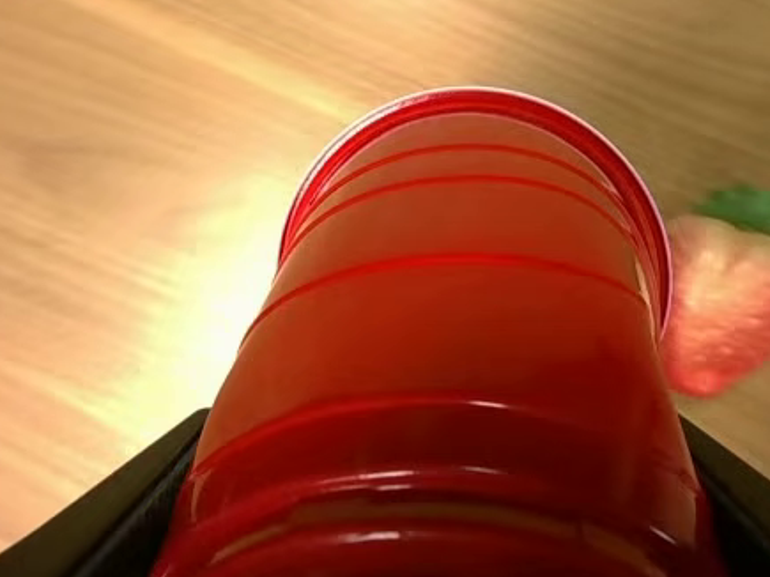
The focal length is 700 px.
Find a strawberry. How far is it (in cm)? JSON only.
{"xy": [739, 259], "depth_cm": 23.9}
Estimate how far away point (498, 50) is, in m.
0.281
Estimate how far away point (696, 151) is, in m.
0.283
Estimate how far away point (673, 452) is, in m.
0.075
